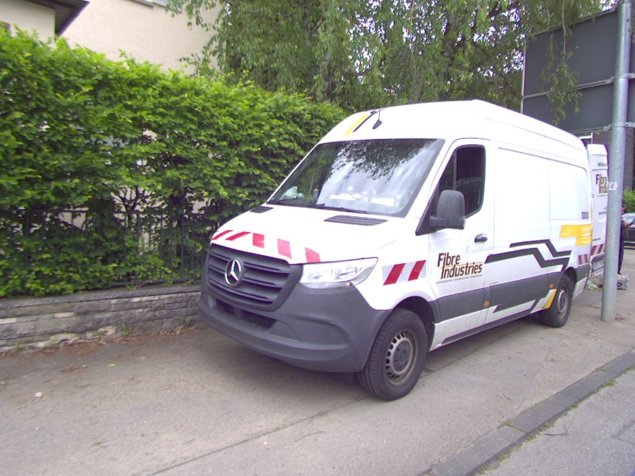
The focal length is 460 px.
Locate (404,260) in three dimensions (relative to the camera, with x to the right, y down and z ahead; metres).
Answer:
(0.64, 0.16, 3.50)

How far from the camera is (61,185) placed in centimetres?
390

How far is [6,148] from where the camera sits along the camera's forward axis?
3.63 metres

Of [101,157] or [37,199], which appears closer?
[37,199]

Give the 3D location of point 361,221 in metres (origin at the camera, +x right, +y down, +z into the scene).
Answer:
(0.33, -0.12, 3.56)

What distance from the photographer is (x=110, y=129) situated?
419cm

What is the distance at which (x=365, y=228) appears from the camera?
349cm

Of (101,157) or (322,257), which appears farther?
(101,157)

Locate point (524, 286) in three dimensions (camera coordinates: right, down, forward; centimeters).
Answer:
(223, 50, 514)

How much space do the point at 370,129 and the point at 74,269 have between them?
10.7 ft

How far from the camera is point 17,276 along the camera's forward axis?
4.16m

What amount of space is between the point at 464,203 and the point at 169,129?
2.94 meters

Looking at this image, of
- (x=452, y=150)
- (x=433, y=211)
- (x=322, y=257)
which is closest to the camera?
(x=322, y=257)

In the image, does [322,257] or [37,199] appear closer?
[322,257]

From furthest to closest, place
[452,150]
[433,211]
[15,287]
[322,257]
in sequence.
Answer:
[452,150] > [15,287] > [433,211] > [322,257]

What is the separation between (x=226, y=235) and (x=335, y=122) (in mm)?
2416

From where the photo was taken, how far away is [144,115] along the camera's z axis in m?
4.37

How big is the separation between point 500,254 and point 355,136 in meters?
1.85

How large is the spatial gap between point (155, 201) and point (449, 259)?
3.60 m

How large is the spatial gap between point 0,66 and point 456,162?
4.18m

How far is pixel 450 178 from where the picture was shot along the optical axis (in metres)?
4.13

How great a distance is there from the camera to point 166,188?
4.76 meters

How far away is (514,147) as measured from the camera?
499cm
